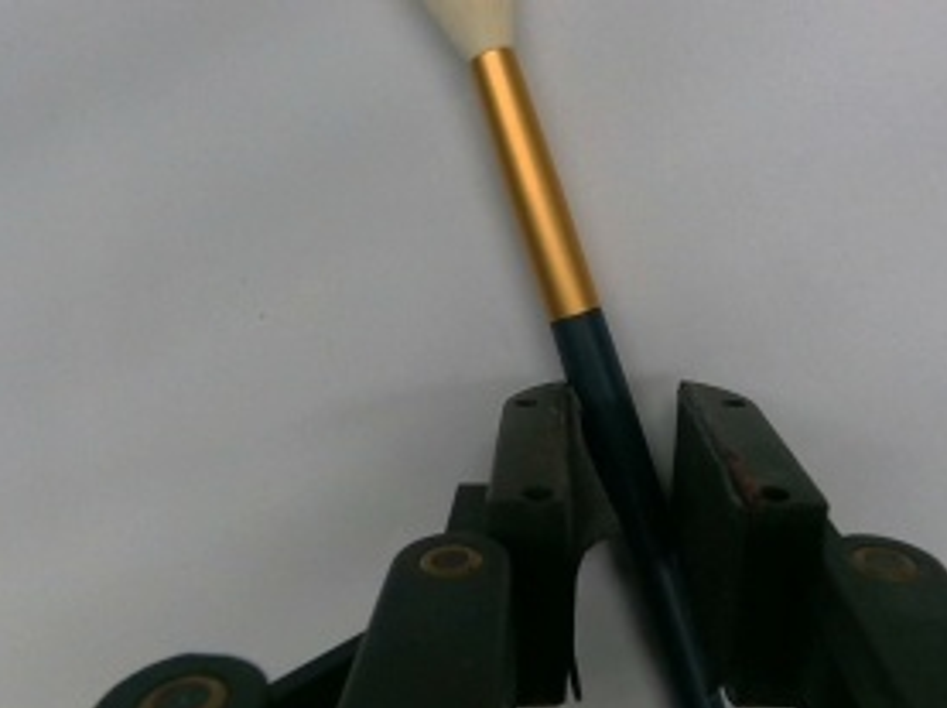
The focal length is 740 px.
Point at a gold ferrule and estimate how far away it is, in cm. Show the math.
Position in the image: (541, 213)
Edges: (491, 53), (575, 314)
Size in the image = sqrt((575 - 491)^2 + (314 - 53)^2) = 274 px
Real size ≈ 3.7 cm
Distance from the camera = focal length * real size / size in the image = 740 * 3.7 / 274 = 10.0 cm
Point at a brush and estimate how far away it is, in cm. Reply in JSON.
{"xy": [582, 316], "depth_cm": 10.1}
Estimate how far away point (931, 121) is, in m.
0.101
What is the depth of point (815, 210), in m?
0.103
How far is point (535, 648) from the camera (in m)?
0.073
